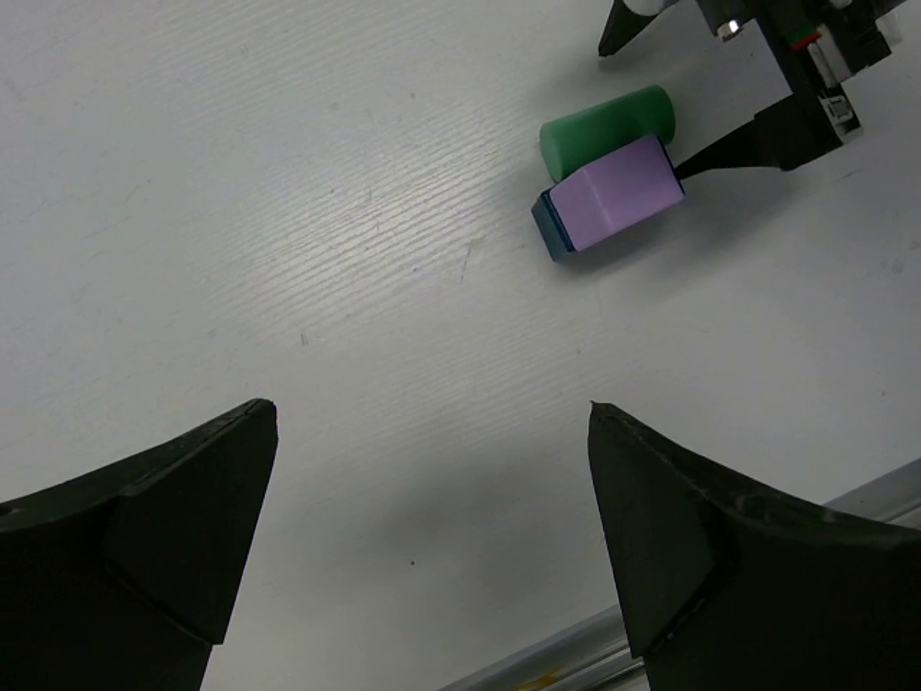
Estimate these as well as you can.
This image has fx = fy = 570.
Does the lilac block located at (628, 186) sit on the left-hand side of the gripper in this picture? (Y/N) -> N
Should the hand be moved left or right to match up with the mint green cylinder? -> right
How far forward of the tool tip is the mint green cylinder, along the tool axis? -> 6.5 inches
